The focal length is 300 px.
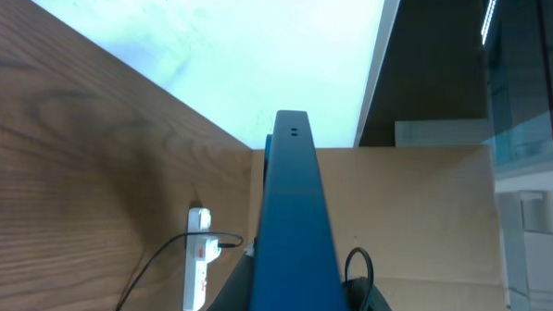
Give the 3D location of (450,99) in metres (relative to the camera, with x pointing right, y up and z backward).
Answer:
(0.529, 0.171, -0.901)

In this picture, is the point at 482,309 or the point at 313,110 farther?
the point at 482,309

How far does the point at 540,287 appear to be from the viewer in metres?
2.966

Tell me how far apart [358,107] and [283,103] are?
15.3 centimetres

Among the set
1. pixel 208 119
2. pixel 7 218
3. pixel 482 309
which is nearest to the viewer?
pixel 7 218

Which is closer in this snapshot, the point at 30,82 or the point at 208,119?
the point at 30,82

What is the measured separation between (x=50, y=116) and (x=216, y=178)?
0.467 m

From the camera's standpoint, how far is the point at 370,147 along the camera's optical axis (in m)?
0.981

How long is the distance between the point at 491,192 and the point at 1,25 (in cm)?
110.1

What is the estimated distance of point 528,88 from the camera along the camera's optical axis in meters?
2.851

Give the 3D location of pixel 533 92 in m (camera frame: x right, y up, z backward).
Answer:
(2.477, 0.614, -2.834)

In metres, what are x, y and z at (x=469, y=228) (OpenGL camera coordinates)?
(0.574, -0.217, -0.877)

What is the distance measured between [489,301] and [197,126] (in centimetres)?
93.5

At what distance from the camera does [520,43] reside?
291.2cm

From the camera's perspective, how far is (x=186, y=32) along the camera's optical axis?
36.0 cm

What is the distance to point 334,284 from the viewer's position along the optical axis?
0.214 ft

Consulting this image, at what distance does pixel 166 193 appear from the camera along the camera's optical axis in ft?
1.800

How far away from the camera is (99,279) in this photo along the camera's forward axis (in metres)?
0.394

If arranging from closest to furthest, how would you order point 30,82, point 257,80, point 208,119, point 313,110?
point 30,82, point 257,80, point 313,110, point 208,119

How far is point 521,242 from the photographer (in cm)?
306.8

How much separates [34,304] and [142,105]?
0.291 m

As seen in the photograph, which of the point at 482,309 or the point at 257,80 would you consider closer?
the point at 257,80

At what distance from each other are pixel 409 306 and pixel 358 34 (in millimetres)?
856
